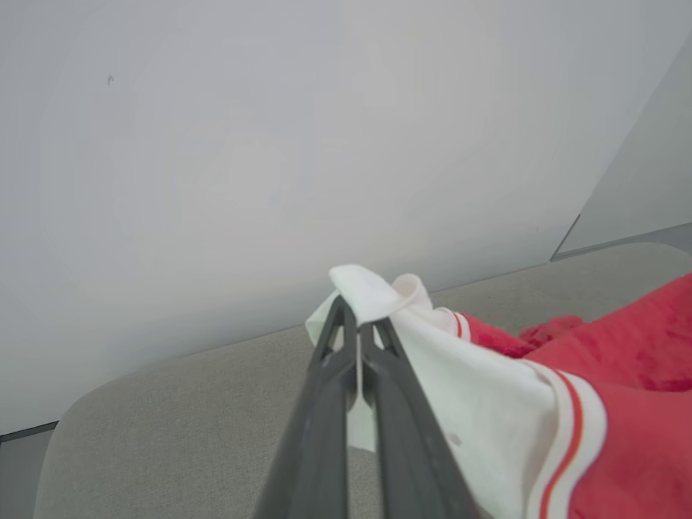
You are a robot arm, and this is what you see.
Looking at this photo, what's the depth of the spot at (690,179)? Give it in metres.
0.819

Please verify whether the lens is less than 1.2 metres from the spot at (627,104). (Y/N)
Y

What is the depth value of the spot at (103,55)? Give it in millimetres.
307

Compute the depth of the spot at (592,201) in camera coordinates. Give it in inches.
30.1

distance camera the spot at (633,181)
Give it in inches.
30.0

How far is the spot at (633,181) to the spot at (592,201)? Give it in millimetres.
113

